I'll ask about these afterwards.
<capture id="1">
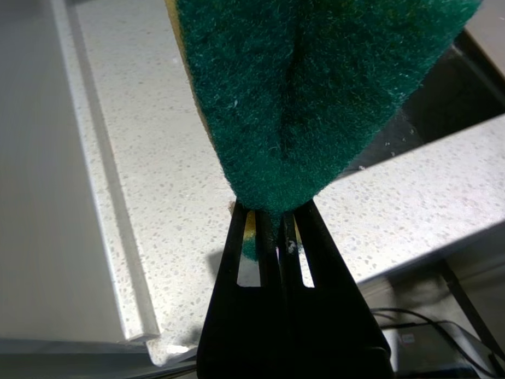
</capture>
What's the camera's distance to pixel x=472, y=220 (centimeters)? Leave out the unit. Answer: 34.6
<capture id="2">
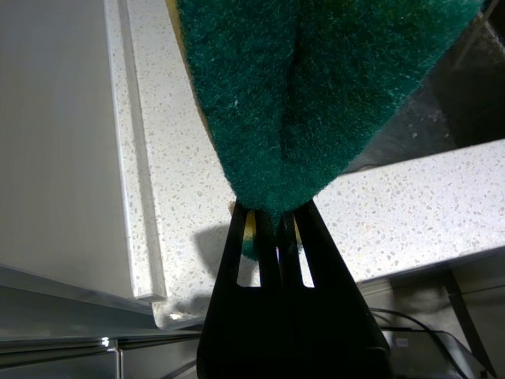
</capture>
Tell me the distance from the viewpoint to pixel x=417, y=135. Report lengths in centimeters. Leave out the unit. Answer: 63.3
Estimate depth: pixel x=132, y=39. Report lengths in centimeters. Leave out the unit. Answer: 41.1
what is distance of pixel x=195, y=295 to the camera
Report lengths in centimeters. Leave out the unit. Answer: 30.4
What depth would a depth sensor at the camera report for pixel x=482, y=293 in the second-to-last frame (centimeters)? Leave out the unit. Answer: 94.2
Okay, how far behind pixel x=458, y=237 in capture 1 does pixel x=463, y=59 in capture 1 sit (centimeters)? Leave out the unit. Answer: 12.1
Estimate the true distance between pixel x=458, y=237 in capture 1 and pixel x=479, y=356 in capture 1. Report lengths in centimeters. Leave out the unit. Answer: 81.1
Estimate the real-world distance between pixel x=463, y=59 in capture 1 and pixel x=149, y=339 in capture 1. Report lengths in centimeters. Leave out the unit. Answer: 49.2
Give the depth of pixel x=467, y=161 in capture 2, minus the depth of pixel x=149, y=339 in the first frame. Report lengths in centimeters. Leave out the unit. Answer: 5.9
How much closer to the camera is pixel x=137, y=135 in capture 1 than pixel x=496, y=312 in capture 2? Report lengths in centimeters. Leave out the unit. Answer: 48.4
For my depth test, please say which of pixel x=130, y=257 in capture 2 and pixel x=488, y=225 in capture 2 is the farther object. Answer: pixel x=488, y=225 in capture 2
